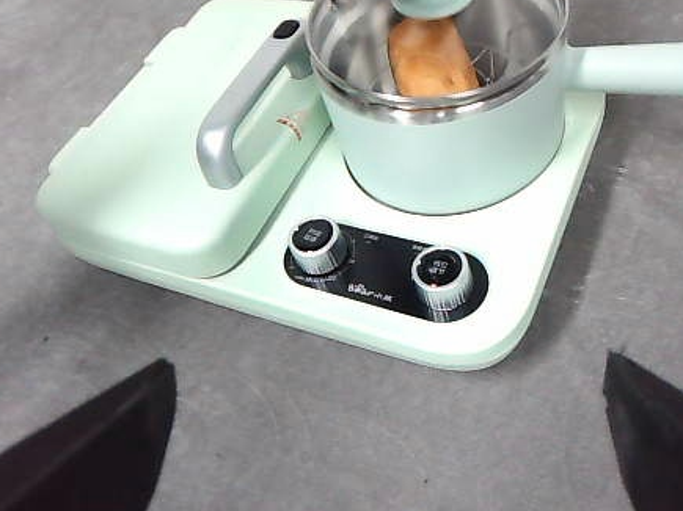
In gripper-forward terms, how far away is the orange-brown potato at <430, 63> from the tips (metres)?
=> 0.315m.
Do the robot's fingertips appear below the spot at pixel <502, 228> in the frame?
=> Yes.
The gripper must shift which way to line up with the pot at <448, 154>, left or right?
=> Right.
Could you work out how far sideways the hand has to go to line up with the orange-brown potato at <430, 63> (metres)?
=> 0.024m right.
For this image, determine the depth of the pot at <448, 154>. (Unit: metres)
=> 0.403m.
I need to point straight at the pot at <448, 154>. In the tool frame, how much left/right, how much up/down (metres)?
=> 0.033m right and 0.044m down.
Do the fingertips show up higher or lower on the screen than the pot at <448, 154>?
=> Lower.
